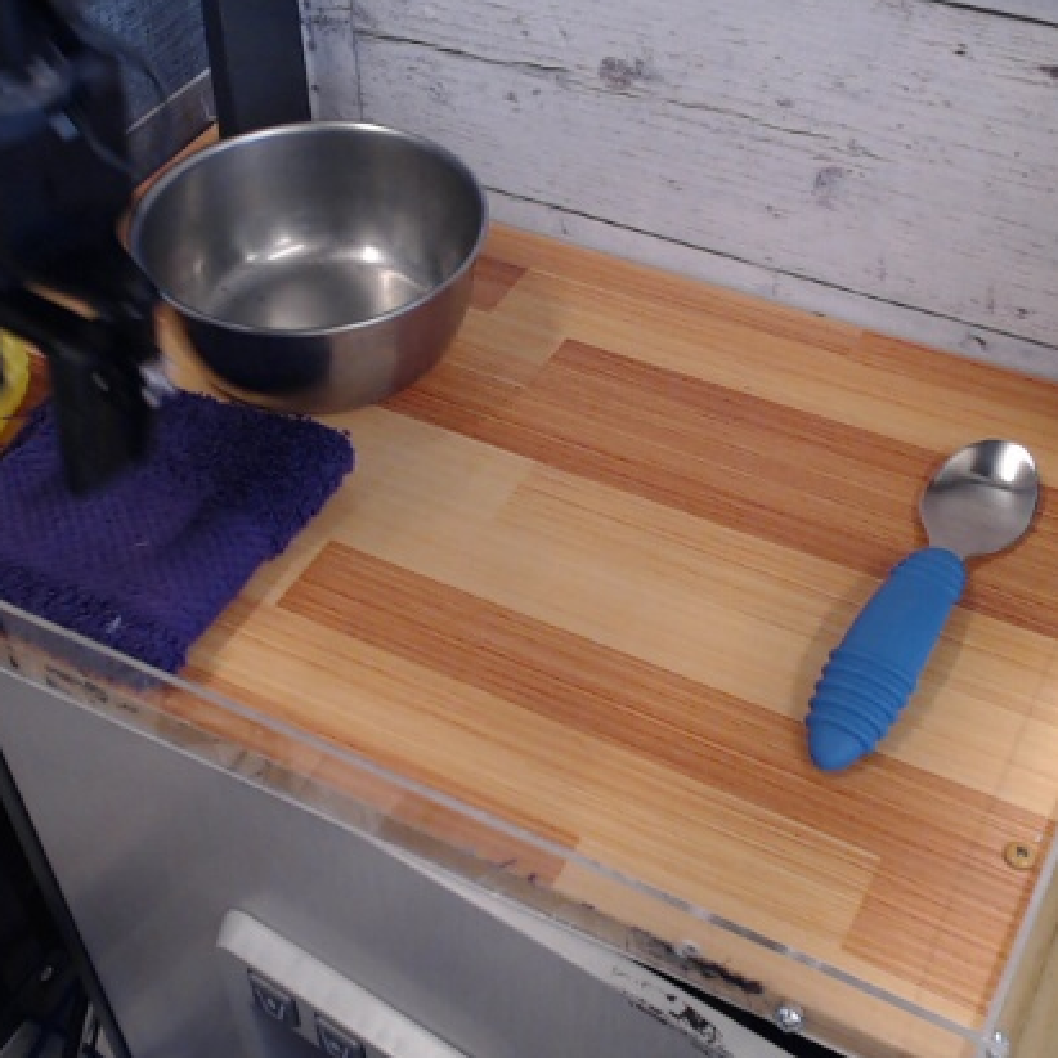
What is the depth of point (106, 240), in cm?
41.2
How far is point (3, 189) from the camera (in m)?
0.386
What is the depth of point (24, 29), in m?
0.371
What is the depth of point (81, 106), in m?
0.396
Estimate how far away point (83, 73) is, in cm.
39.2
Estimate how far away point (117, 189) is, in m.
0.419
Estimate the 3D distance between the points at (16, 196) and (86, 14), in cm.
4.9
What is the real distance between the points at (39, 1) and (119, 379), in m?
0.094
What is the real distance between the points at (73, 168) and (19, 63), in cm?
3.6
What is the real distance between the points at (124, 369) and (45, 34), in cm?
8.3
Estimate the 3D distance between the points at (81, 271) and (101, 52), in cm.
5.7
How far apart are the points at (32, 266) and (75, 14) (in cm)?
6.3
